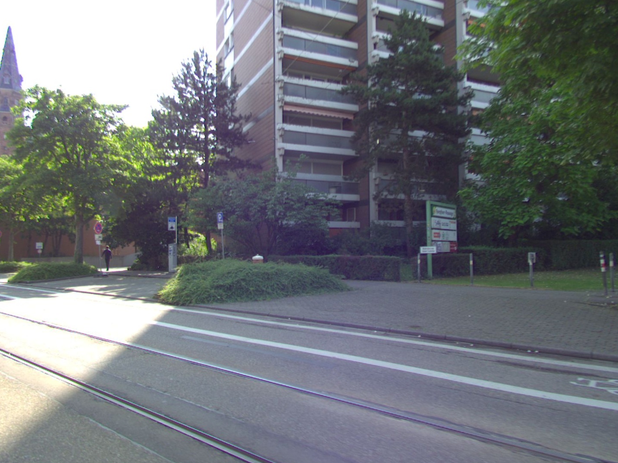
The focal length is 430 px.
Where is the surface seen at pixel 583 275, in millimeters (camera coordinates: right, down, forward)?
(10109, 1624, 17098)

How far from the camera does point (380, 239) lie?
66.9 feet

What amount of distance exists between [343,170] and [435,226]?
5.96m

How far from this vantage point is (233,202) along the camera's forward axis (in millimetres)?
20707

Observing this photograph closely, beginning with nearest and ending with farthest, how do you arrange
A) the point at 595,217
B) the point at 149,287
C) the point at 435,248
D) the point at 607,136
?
the point at 149,287, the point at 607,136, the point at 595,217, the point at 435,248

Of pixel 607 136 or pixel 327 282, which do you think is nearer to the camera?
pixel 327 282

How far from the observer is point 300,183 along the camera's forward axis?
19.3 metres

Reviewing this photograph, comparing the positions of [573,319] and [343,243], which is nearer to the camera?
[573,319]

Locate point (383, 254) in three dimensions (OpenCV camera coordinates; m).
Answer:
(2.80, 0.88, 16.86)

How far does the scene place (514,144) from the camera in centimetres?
2200

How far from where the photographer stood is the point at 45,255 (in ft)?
145

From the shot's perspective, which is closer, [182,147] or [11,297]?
[11,297]

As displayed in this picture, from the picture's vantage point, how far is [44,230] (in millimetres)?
38898

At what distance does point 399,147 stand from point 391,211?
4.71 meters

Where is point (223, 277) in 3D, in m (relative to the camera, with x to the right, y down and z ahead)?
(-2.43, 1.28, 11.94)

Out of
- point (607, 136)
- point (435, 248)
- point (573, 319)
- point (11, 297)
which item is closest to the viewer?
point (573, 319)

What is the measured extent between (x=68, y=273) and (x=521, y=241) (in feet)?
68.9

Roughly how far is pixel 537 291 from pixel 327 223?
1036cm

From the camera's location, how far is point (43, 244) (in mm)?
48089

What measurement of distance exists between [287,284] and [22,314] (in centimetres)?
651

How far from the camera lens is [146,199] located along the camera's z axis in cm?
2348

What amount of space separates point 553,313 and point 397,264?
7.22 metres

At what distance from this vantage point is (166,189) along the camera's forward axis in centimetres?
2418
